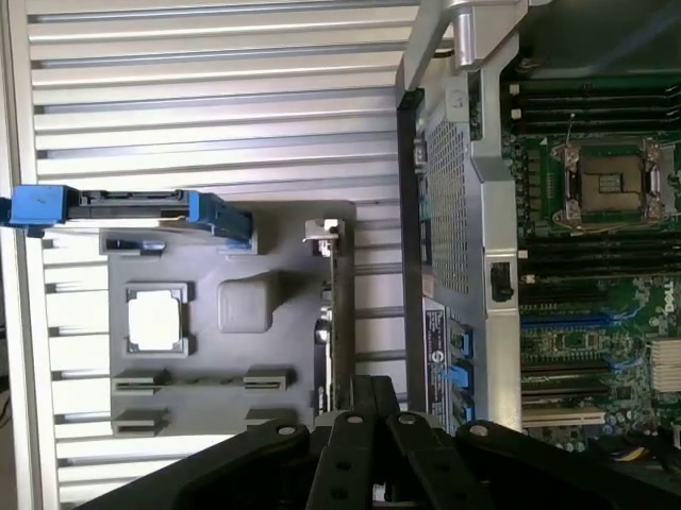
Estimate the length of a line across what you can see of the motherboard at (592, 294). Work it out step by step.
Real span ≈ 31.3 cm
Endpoints: (592, 80), (592, 445)
Span in pixels = 445 − 80 = 365 px
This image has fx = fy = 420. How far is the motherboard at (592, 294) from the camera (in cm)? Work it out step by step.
Distance = focal length × real span / span in pixels = 420 × 31.3 / 365 = 36.0 cm
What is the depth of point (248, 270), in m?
0.370
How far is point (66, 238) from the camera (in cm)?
37.4
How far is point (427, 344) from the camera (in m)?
0.361
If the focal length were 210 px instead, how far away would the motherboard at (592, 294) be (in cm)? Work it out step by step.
Distance = focal length × real span / span in pixels = 210 × 31.3 / 365 = 18.0 cm
